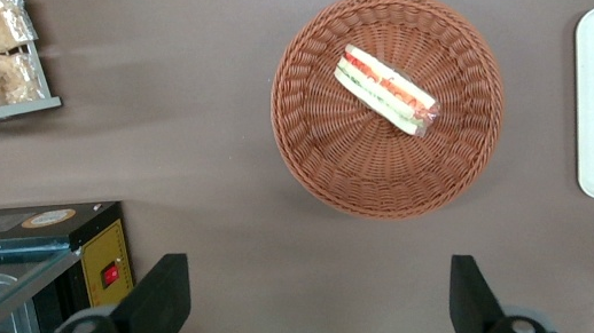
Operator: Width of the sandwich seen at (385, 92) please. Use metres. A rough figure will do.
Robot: 0.05
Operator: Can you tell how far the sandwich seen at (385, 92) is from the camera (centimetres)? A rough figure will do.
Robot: 51
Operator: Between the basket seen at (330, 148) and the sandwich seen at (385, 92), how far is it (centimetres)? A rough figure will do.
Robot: 14
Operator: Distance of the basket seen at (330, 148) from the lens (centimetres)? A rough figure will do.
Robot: 61
